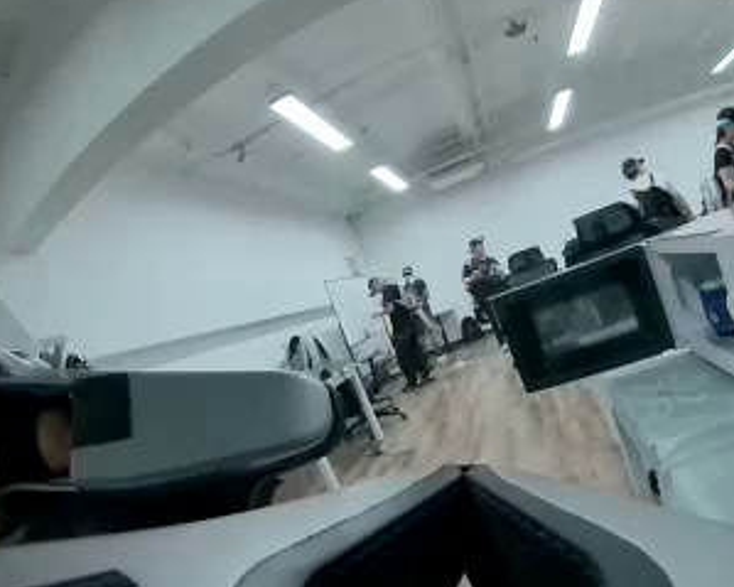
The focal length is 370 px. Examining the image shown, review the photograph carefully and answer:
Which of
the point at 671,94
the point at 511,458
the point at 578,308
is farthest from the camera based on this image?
the point at 671,94

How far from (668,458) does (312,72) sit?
378.0 centimetres

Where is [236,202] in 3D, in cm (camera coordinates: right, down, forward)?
(-150.7, -101.4, 426.5)

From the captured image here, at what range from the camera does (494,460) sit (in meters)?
2.01

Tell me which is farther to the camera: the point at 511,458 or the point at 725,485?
the point at 511,458

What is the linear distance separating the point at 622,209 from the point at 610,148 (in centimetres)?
416.7

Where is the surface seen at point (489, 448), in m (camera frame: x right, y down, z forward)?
(0.750, 1.013, 2.199)

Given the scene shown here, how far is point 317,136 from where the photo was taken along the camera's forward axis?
344.2 cm

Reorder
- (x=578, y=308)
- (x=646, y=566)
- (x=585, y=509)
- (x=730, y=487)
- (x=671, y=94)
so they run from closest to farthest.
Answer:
1. (x=646, y=566)
2. (x=585, y=509)
3. (x=730, y=487)
4. (x=578, y=308)
5. (x=671, y=94)

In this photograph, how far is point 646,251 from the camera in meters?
0.59

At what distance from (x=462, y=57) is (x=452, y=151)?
6.112ft

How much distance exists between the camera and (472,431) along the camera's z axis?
2.58m

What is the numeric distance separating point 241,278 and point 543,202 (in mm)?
4068

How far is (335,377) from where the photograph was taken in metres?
3.14

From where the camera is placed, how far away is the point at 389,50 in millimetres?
3178

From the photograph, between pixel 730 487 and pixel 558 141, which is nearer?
pixel 730 487

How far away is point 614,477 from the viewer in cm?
129.3

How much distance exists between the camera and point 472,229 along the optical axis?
5.22 metres

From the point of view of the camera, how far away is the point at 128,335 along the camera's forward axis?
2746mm

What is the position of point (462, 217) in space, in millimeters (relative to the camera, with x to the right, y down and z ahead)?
(1385, -1137, 5283)

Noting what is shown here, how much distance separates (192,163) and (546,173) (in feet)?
14.87

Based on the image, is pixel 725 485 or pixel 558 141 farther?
pixel 558 141

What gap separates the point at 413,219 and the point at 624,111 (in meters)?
3.70
